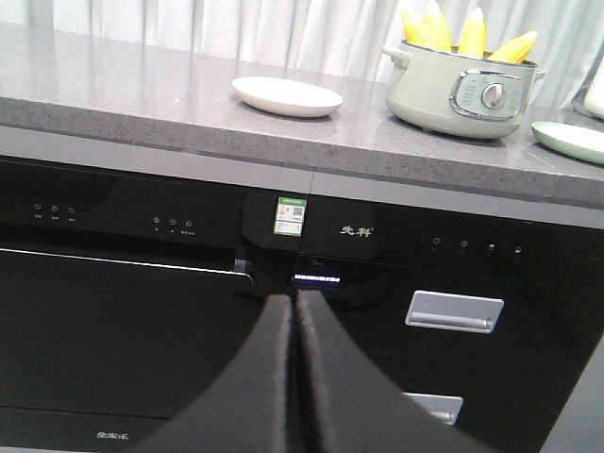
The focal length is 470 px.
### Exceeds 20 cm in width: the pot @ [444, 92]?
no

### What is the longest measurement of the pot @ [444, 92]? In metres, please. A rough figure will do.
0.23 m

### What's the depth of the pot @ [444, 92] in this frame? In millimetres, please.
759 mm

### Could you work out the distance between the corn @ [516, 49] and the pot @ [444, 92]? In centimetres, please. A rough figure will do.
19 cm

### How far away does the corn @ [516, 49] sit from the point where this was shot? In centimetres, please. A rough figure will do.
83 cm

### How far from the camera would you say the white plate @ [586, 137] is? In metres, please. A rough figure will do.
0.91 m

